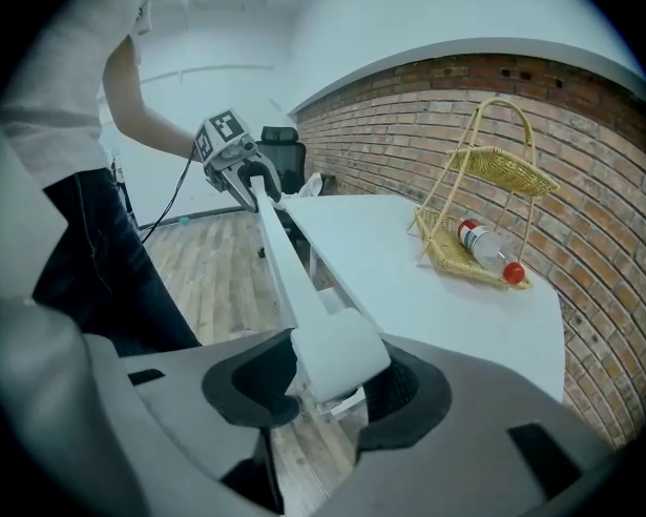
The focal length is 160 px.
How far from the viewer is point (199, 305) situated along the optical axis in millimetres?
970

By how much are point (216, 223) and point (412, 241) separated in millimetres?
2405

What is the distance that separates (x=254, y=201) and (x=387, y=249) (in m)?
0.273

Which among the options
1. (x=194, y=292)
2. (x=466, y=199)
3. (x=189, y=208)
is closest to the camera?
(x=466, y=199)

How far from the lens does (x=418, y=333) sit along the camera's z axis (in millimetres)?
164

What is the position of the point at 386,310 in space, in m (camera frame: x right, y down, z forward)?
(0.081, 0.068, 0.194)

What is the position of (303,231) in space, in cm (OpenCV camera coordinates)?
(-4.7, -6.3, 37.0)

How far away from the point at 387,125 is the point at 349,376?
106.0 centimetres

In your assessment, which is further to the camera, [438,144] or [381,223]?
[438,144]

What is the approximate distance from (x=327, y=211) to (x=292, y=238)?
3.616 ft

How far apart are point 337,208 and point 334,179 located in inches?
37.27

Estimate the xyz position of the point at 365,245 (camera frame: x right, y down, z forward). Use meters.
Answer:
(0.086, -0.027, 0.319)

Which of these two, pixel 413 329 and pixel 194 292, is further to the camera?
pixel 194 292

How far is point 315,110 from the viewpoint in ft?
4.307

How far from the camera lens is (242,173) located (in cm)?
27.0

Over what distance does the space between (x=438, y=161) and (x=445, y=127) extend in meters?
0.149

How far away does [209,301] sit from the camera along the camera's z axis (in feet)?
3.329

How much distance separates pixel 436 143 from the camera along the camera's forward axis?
497 mm

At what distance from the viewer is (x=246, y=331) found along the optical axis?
88.1 centimetres

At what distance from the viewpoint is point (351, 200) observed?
587 mm

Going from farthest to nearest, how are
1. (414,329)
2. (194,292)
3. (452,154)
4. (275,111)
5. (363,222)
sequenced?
(275,111), (194,292), (363,222), (452,154), (414,329)

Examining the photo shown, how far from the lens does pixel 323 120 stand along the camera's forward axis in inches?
49.03

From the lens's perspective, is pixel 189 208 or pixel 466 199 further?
pixel 189 208
